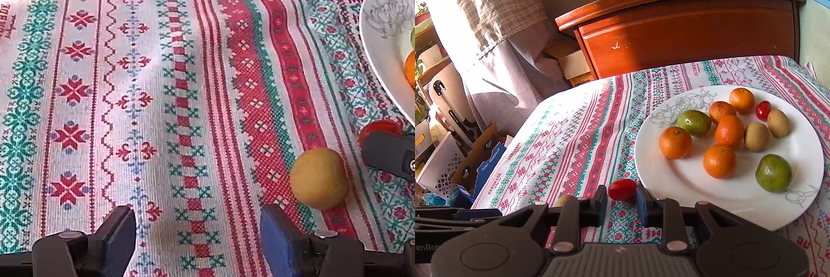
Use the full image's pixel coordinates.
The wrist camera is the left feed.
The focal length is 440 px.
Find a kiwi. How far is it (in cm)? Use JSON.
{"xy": [318, 178], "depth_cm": 19.0}
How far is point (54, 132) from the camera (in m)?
0.203
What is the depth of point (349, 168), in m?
0.219
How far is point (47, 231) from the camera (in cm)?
17.3
